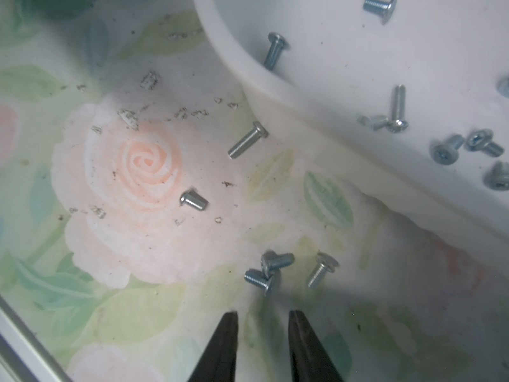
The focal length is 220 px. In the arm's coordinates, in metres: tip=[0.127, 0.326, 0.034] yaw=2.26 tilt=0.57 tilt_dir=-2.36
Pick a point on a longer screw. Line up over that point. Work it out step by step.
Longer screw: pixel (278, 41)
Where the gripper would land: (260, 300)
Offset right in the image ≈ 0.010 m
Offset up in the image ≈ 0.138 m
Image right, in the arm's axes = (cos(yaw), sin(yaw)) = (cos(2.26), sin(2.26)) = (-0.636, 0.772)
Image up, in the arm's axes = (-sin(yaw), cos(yaw)) = (-0.772, -0.636)
Move = offset right × image right + offset up × image up = 0.010 × (-0.636, 0.772) + 0.138 × (-0.772, -0.636) = (-0.113, -0.080) m
New position = tip + move = (0.127, 0.326) + (-0.113, -0.080) = (0.014, 0.246) m
Length of the move = √((-0.113)² + (-0.080)²) = 0.138 m
Already lined up (within 0.02 m)? 0.138 ≥ 0.02, so no
